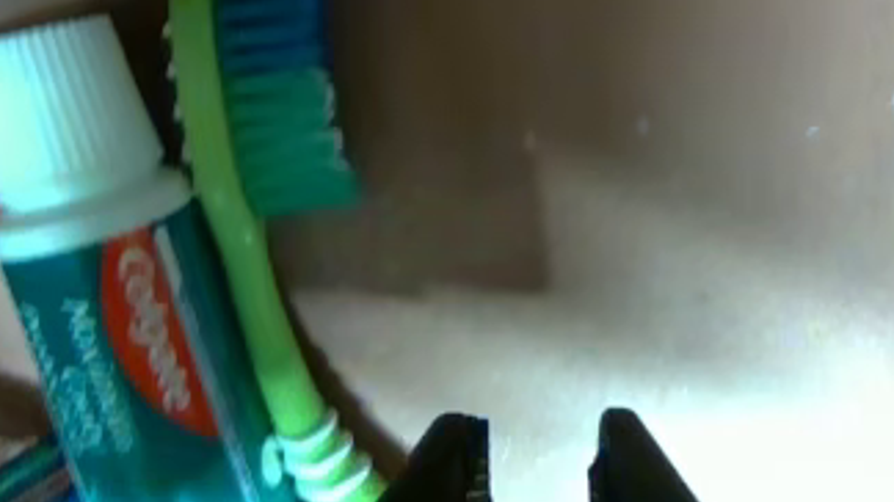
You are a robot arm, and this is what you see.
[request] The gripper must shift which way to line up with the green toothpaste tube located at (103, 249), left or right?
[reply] Left!
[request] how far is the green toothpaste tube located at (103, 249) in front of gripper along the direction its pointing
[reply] 1.0 centimetres more.
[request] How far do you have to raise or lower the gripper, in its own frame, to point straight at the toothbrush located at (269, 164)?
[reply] Shift 2.3 centimetres up.
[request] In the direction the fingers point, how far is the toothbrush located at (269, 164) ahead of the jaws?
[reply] 2.4 centimetres in the pointing direction.
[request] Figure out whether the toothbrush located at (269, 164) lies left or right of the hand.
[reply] The answer is left.
